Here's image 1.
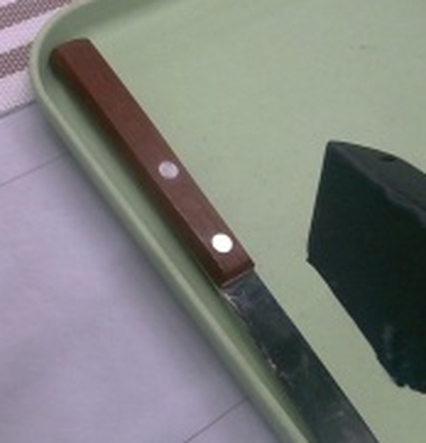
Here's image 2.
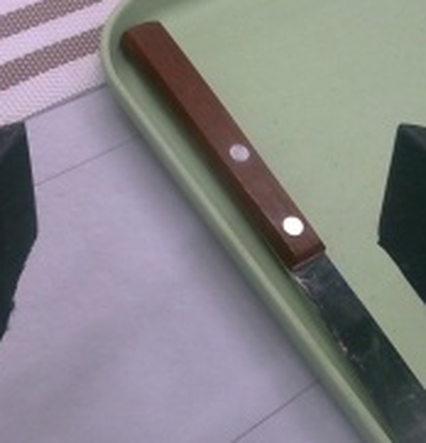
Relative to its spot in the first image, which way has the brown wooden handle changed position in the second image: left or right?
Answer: right
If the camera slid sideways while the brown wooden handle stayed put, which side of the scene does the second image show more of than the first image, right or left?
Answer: left
